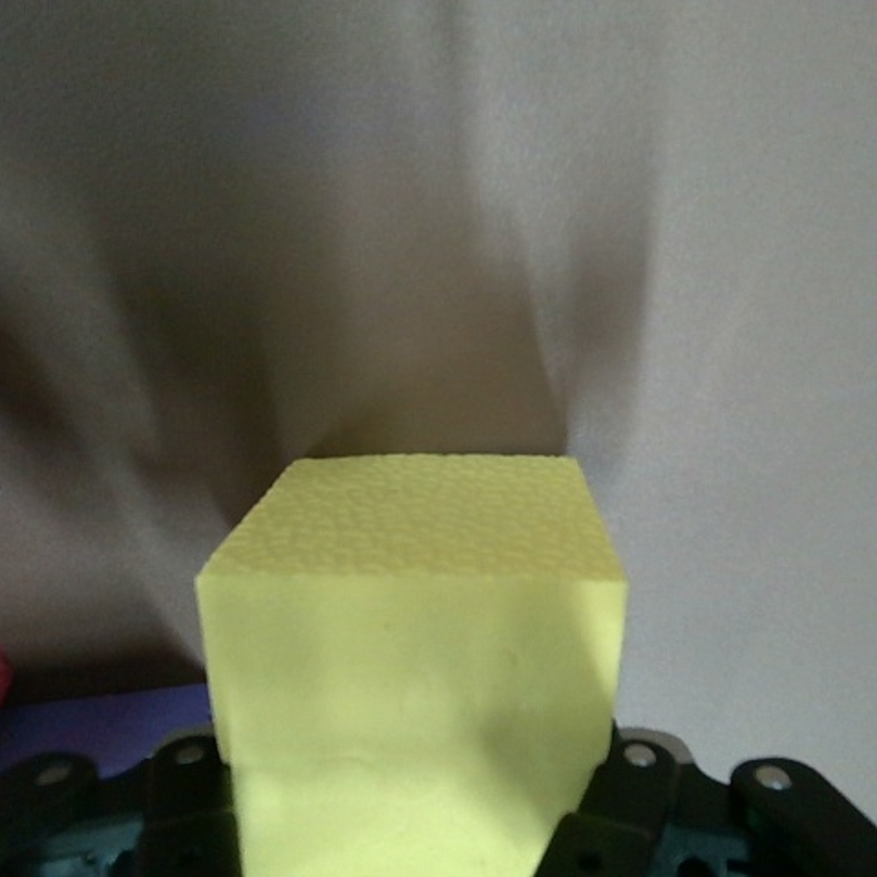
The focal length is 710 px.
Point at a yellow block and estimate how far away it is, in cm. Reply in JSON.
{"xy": [412, 612], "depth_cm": 10.1}
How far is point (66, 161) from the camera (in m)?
0.116
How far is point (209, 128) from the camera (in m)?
0.115
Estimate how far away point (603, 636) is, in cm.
10.4
